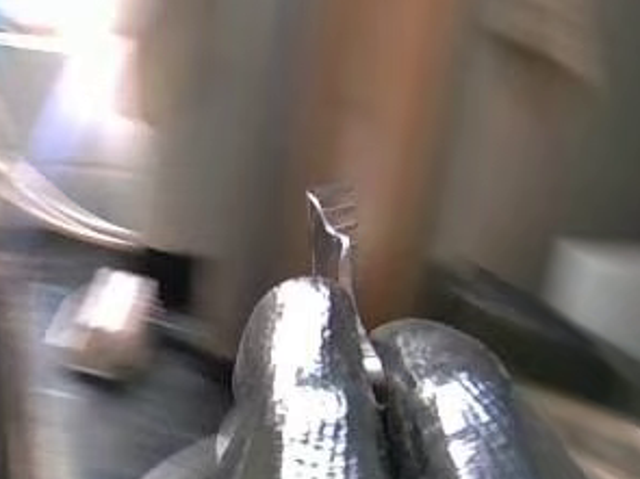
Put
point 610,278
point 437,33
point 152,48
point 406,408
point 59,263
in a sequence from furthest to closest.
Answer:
point 610,278, point 59,263, point 152,48, point 437,33, point 406,408

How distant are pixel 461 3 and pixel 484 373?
12.94 inches

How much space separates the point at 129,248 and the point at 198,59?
0.130 metres

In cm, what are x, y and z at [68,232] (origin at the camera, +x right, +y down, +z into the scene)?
(-15.1, -0.4, 50.9)

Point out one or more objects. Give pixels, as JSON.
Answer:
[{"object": "thin metal fork", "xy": [326, 222]}]

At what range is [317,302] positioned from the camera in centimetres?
9.2

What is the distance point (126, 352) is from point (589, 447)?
19.9cm

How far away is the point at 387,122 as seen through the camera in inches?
15.16

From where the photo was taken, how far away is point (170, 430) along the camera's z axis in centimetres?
34.2

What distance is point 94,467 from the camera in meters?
0.308

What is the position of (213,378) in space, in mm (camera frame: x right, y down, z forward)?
(-50, 64, 397)

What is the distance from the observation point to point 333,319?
88 mm

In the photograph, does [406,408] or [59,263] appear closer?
[406,408]

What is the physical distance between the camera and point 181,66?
0.451 m

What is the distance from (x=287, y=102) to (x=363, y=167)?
0.044 meters

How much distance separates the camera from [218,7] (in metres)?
0.445

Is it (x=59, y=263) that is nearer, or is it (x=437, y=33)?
(x=437, y=33)

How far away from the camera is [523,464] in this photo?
65 mm
